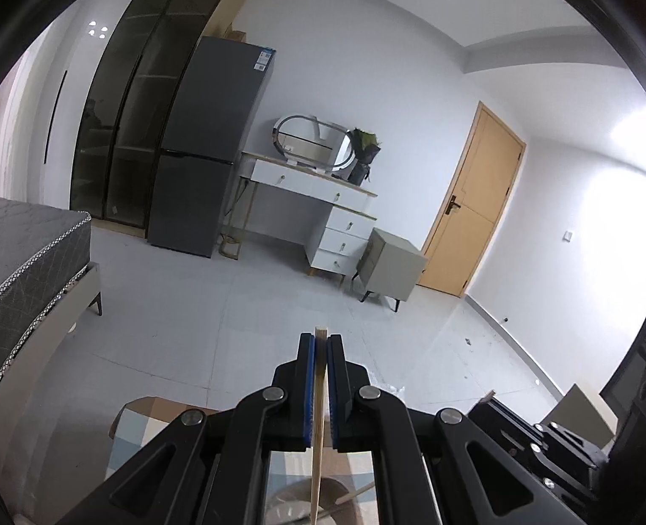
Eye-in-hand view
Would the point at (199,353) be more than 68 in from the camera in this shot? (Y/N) N
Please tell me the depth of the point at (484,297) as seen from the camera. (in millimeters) 2679 mm or so.
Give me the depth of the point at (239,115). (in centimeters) 127.5 cm.
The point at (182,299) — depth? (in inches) Roughly 46.1 in.
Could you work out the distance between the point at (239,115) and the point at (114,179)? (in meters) Roughly 0.987 m in a straight line.
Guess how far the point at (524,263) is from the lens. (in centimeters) 224.7 cm from the camera.
